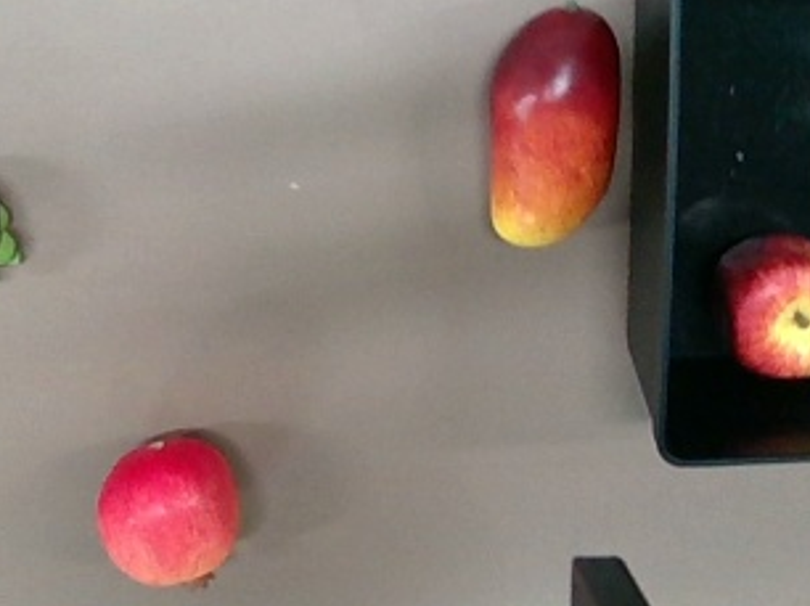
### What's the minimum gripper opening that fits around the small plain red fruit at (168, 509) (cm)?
~7.5 centimeters.

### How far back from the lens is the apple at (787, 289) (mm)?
~512 millimeters.

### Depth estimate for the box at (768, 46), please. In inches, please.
~20.7 inches.

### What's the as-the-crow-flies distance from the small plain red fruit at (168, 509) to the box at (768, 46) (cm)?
~39.4 centimeters.

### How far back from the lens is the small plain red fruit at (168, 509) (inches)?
~21.2 inches.

